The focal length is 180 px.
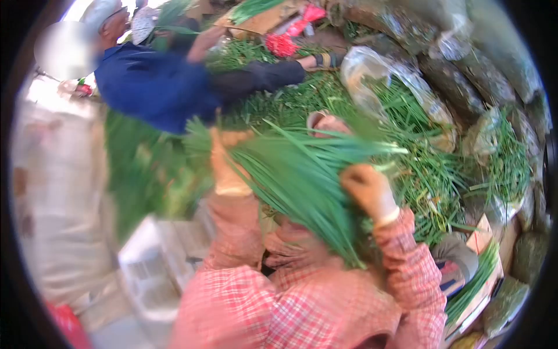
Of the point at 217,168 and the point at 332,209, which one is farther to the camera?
the point at 332,209

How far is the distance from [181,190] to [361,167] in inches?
31.66

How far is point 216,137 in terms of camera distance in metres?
0.286

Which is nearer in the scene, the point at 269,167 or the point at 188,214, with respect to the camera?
the point at 269,167

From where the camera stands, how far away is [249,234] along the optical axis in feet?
0.951

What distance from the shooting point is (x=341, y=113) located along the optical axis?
71.8 cm

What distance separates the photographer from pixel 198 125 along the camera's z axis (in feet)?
1.000

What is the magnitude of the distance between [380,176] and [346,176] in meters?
0.063

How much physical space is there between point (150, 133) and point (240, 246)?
99.4 centimetres

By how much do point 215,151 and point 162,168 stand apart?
2.601ft

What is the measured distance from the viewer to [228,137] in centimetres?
28.8

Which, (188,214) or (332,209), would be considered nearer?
(332,209)

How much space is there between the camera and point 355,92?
0.690 meters

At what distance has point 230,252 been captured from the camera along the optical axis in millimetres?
278

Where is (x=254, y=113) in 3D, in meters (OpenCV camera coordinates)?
(-0.144, -0.284, 0.781)

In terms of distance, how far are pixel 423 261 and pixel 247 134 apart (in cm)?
38.1

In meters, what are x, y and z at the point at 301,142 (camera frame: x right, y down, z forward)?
(0.029, -0.058, 0.313)

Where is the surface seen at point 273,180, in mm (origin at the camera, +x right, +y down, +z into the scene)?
(-20, 9, 295)

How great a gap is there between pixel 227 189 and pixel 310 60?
2.560 feet

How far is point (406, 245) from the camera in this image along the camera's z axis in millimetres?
232

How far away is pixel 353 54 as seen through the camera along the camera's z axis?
2.151 feet
